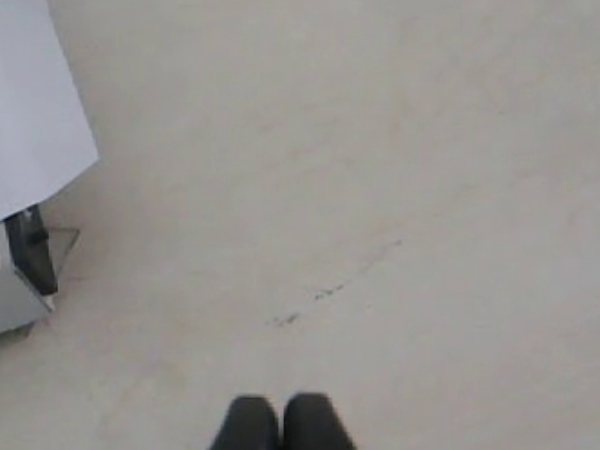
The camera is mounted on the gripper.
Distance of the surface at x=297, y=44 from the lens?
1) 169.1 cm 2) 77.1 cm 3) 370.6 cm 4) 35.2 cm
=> 4)
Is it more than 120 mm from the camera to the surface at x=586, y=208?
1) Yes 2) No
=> 1)
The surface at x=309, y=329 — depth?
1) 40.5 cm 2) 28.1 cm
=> 2)
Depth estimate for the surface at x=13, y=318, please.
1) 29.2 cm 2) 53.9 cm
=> 1)
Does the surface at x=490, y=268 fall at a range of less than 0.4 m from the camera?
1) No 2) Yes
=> 2)
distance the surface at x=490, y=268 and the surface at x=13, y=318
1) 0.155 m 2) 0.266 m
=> 1)
